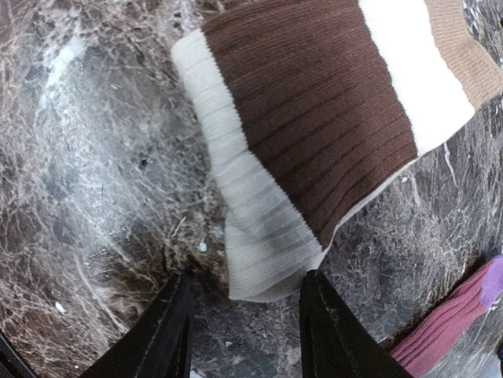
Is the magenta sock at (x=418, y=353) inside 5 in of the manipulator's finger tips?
No.
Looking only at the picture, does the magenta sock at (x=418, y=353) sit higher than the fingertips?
No.
